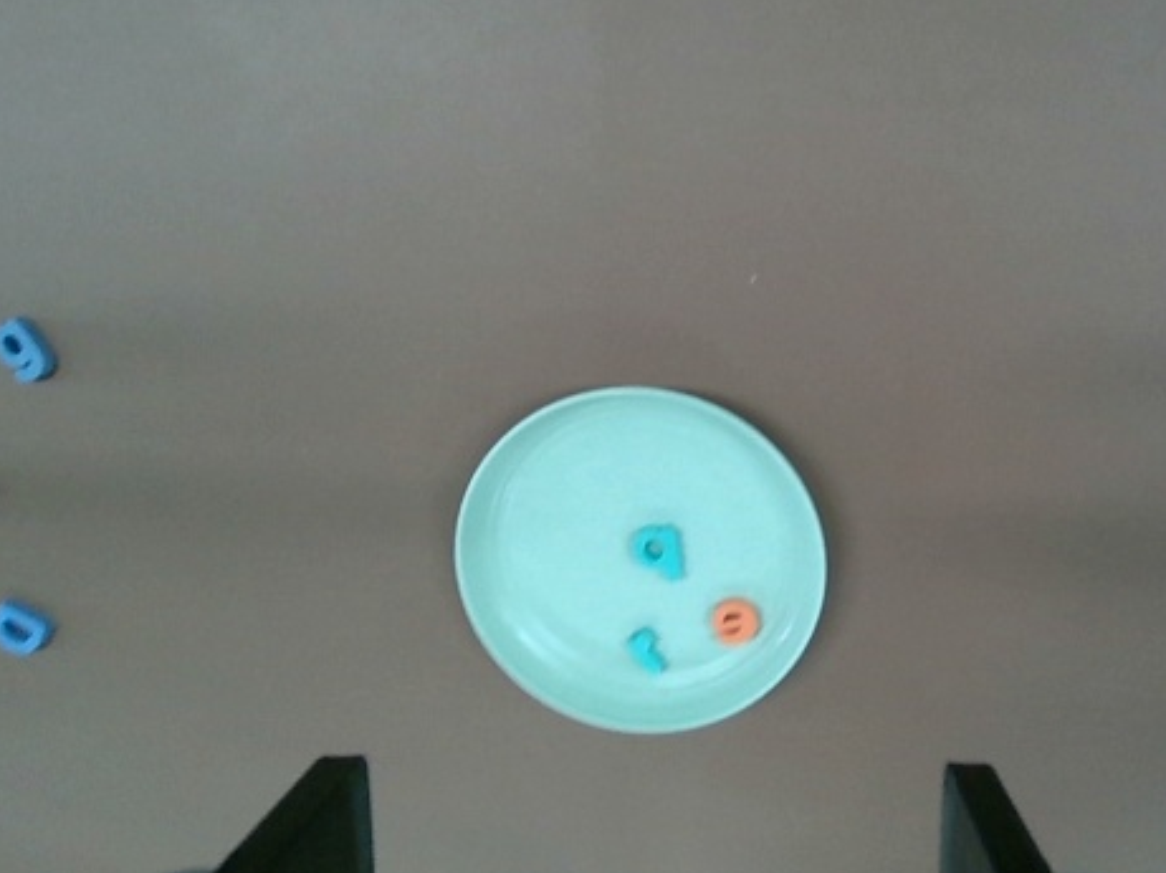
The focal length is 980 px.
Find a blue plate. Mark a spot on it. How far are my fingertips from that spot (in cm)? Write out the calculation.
Where the fingertips would meet: at (664, 785), depth ≈ 16.4 cm
Blue plate: at (613, 476), depth ≈ 52.7 cm
Forward = object depth - fingertip depth = 52.7 - 16.4 = 36.3 cm
Right of the fingertips ≈ -5.1 cm
Down from the fingertips ≈ -3.4 cm
Total distance = √(forward² + right² + down²) = √(36.3² + (-5.1)² + (-3.4)²) = 36.8 cm
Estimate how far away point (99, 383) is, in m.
0.545
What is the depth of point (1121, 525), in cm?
51.0
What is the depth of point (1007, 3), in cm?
44.5
